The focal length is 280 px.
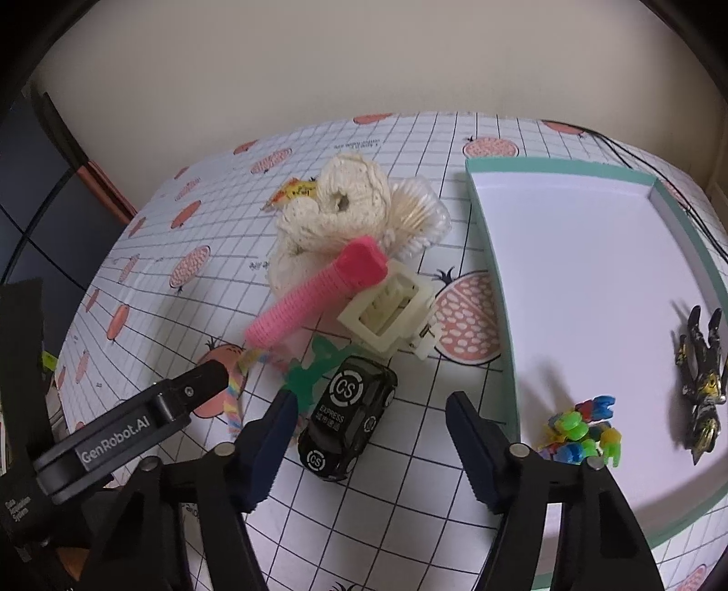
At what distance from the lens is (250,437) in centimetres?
8.0

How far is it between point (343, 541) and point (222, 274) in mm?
257

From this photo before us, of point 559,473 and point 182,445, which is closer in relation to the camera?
point 559,473

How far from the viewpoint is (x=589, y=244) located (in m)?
0.160

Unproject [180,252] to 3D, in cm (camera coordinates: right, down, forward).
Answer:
(-26.2, -9.4, 31.7)

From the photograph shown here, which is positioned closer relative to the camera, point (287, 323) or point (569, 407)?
point (569, 407)

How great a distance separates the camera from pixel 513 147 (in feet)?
0.791

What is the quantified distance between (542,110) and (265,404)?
1.699 feet

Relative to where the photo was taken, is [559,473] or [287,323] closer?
[559,473]

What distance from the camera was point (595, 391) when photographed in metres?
0.118

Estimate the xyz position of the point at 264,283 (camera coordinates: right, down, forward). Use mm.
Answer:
(-91, -32, 230)

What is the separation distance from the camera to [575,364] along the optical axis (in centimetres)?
12.9

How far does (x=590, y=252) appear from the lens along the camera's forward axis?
15.7 cm

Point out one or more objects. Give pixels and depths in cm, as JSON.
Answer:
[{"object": "black toy car", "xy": [347, 420], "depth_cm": 12.9}, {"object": "green-rimmed tray", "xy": [576, 303], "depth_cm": 14.5}]

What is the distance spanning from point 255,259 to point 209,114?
57.3 centimetres

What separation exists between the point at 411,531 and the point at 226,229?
351 millimetres

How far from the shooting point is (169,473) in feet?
0.207

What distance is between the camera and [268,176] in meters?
0.343
